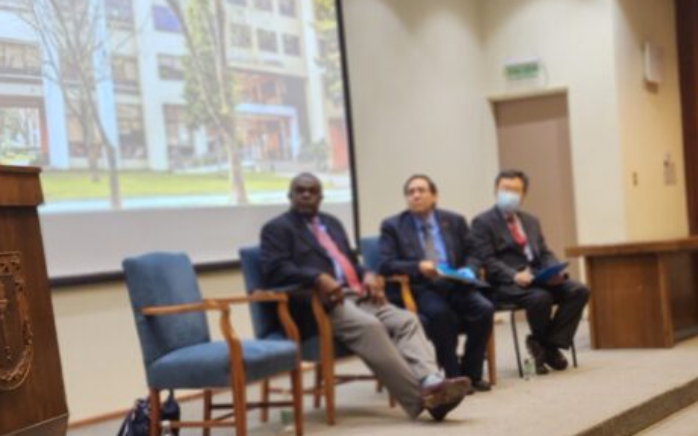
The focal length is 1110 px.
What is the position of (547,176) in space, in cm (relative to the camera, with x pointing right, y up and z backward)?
(173, 36, -961)

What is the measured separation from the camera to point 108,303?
615cm

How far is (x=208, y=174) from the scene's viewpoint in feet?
22.4

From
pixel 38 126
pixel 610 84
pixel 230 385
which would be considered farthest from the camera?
pixel 610 84

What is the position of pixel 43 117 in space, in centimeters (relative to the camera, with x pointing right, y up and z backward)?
(-151, 49, -583)

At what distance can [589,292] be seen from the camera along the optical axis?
21.6 ft

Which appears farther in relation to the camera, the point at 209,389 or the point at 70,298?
the point at 70,298

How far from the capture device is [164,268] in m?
4.66

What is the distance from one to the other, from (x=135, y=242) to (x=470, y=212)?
3.90m

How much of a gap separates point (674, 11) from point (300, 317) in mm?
6773

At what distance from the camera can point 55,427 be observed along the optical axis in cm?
316

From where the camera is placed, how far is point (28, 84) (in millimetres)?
5765

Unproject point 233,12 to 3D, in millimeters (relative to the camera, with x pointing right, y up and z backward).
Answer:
(-699, 1272, -7164)

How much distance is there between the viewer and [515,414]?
4.84 metres

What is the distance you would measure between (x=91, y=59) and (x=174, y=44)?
66 centimetres

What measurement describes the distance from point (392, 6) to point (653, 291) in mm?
3241

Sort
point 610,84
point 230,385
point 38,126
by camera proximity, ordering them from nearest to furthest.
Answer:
1. point 230,385
2. point 38,126
3. point 610,84

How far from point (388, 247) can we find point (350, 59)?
2.71 m

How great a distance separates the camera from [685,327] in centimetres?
754

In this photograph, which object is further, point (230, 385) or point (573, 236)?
point (573, 236)

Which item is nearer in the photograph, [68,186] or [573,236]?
[68,186]

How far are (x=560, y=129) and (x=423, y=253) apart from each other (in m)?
4.06

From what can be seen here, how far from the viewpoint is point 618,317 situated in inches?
269
